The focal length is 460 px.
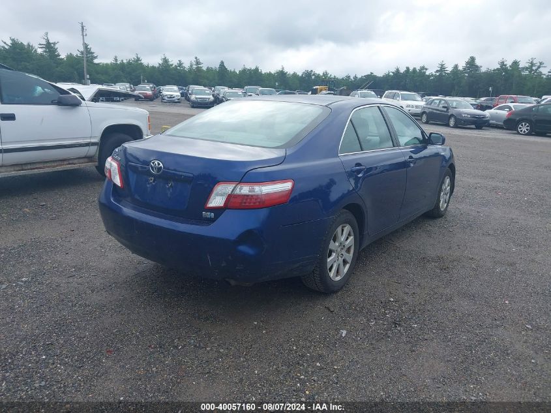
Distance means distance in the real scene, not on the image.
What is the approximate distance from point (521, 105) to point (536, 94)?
46933mm

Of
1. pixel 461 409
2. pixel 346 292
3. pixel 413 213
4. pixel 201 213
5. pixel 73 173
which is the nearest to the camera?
pixel 461 409

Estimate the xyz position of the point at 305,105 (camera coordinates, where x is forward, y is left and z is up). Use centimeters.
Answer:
(426, -28, 94)

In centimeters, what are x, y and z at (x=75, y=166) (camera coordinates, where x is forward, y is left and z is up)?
(714, 311, 63)

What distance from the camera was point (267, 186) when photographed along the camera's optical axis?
3125 mm

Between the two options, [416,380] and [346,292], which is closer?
[416,380]

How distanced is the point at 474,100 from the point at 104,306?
40.4 m

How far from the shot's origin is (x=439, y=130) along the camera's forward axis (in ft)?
68.9

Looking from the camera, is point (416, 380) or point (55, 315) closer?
point (416, 380)

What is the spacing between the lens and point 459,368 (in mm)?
2971

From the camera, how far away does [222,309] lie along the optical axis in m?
3.61

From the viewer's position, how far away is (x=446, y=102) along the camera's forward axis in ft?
77.6

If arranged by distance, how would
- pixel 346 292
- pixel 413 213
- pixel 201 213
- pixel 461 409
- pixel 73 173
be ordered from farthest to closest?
pixel 73 173 → pixel 413 213 → pixel 346 292 → pixel 201 213 → pixel 461 409

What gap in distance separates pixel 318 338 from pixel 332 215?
938 millimetres

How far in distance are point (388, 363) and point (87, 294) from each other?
7.96 ft

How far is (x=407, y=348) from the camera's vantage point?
3.18 m

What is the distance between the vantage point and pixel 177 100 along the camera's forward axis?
139 feet

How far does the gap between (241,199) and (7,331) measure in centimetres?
187

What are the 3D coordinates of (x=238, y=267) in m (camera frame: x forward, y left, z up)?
(3.12, 0.25, -0.42)

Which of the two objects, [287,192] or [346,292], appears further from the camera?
[346,292]

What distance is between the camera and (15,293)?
3.72 meters

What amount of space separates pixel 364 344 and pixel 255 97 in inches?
110

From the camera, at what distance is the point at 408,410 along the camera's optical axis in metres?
2.59
